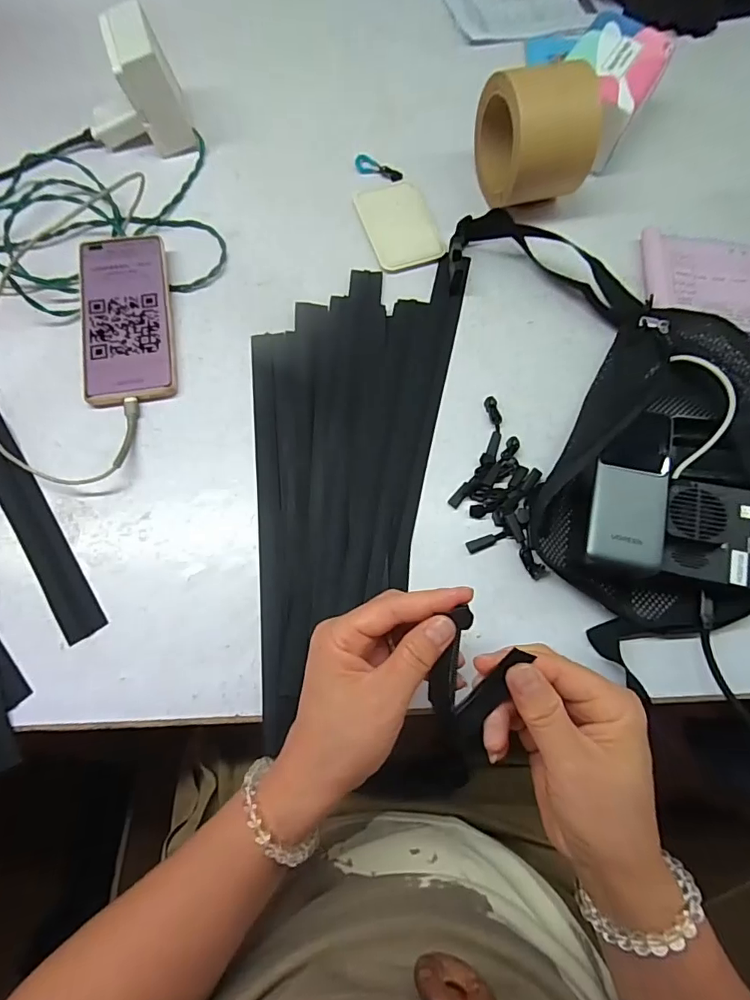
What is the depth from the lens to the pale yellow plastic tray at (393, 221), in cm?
49.1
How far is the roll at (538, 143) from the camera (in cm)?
45.8
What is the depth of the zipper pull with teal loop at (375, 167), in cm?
51.9
